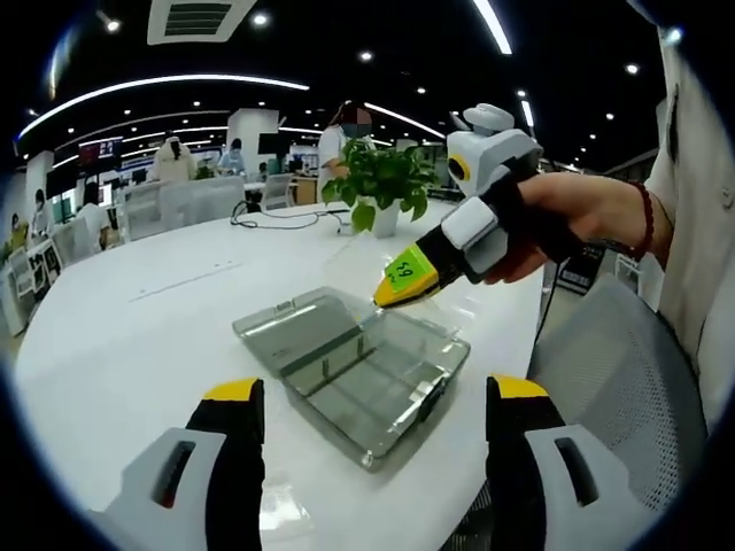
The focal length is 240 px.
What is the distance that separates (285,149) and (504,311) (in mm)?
4217

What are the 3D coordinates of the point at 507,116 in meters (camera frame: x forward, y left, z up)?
(0.152, -0.115, 0.136)

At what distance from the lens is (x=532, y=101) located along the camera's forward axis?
2858 mm

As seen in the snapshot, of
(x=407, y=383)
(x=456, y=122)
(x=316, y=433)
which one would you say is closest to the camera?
(x=316, y=433)

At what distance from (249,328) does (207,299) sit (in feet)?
0.559

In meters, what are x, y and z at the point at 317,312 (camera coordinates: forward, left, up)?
(0.317, 0.075, -0.052)

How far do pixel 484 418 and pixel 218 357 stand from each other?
1.022 ft

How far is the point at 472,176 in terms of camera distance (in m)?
0.177

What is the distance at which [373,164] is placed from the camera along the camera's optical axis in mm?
666

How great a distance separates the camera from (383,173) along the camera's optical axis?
649mm

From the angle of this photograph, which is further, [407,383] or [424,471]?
[407,383]

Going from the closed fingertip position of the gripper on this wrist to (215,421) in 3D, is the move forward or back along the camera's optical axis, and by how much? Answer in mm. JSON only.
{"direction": "back", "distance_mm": 55}

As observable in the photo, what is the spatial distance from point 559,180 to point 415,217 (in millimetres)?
606

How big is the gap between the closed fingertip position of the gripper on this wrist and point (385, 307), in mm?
64

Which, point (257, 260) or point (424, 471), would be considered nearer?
point (424, 471)

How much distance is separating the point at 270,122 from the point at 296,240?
5688mm

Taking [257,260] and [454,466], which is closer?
[454,466]

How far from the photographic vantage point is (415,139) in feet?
17.018

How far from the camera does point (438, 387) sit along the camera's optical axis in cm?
18.6

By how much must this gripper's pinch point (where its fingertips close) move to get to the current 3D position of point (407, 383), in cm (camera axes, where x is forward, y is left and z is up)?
(12.8, -3.3, -6.1)

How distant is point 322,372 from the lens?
0.234 m

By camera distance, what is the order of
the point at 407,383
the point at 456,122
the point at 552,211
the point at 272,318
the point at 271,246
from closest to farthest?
the point at 552,211 → the point at 407,383 → the point at 272,318 → the point at 271,246 → the point at 456,122

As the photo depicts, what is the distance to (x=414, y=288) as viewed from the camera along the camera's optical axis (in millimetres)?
152

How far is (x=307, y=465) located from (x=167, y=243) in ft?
2.768

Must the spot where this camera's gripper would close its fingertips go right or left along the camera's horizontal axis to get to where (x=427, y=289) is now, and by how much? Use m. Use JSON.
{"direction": "right", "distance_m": 0.034}

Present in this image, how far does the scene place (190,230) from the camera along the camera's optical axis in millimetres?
772

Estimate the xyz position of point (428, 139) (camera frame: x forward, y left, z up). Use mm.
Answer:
(5174, -1357, 3305)
